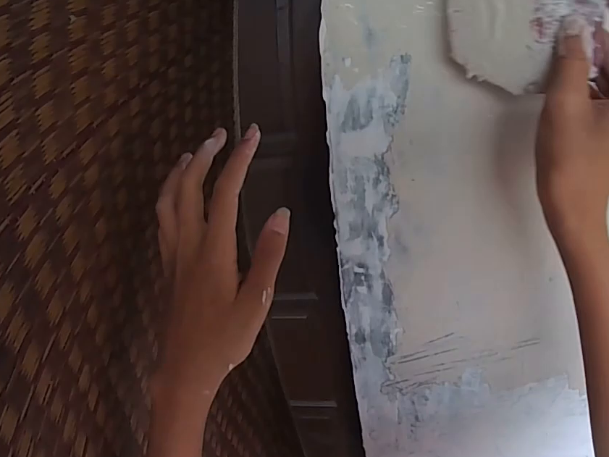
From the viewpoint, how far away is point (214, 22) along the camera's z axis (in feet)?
1.374

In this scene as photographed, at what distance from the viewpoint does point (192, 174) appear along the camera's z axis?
29.5 cm

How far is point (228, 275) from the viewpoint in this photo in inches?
11.06

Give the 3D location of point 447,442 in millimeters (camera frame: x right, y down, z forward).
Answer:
(167, 264, 481)

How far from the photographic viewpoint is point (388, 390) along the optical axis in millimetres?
451

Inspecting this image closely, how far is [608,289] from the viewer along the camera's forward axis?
209mm

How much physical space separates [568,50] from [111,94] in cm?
27.6

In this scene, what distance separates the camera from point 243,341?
285 millimetres

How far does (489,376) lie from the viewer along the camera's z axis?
1.365 ft

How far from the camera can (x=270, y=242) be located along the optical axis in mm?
293

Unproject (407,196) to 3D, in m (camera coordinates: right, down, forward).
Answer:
(0.080, -0.025, 0.345)

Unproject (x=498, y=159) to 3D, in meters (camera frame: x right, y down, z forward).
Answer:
(0.142, -0.055, 0.309)

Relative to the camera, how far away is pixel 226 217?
281mm
